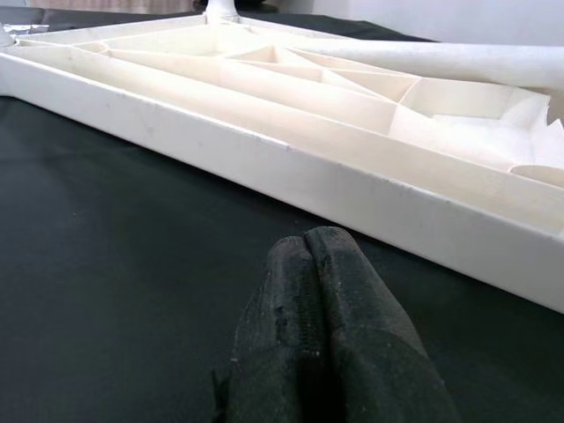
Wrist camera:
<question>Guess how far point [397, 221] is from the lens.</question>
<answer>0.129 m.</answer>
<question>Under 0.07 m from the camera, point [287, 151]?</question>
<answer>No.</answer>
